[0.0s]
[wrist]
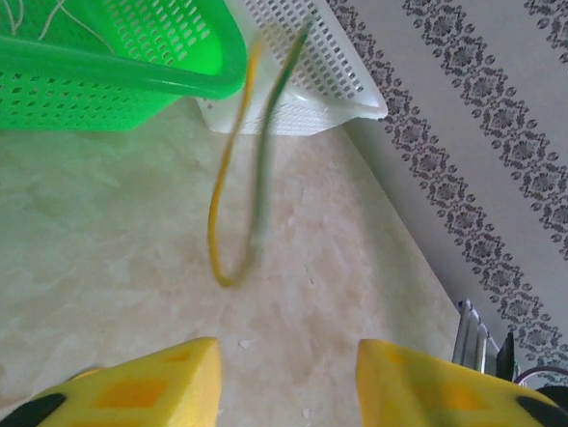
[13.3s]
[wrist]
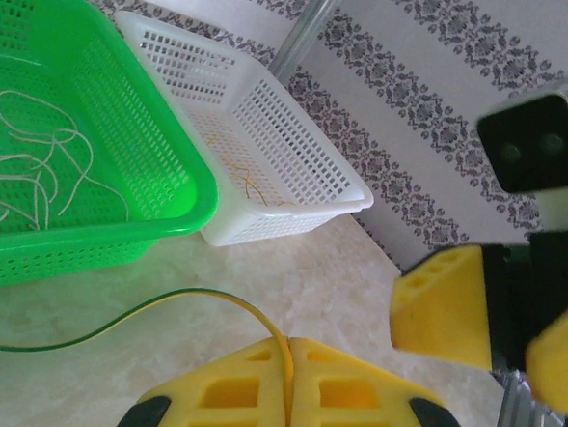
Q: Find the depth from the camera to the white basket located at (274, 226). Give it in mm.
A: 435
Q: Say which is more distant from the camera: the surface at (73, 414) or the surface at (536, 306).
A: surface at (73, 414)
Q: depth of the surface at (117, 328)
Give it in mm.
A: 307
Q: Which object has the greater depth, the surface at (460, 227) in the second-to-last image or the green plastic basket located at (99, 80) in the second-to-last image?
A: surface at (460, 227) in the second-to-last image
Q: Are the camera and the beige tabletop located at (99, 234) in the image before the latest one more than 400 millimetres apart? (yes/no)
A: No.
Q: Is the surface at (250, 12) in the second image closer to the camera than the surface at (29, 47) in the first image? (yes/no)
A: No.
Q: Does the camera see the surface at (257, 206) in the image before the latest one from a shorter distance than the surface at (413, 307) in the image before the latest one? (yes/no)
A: Yes.
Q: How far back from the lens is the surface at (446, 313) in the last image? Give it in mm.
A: 162
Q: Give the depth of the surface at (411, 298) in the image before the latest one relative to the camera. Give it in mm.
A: 518
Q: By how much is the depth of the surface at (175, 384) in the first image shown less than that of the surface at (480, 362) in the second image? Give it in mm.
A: 98
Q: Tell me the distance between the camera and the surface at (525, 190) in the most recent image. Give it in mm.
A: 172
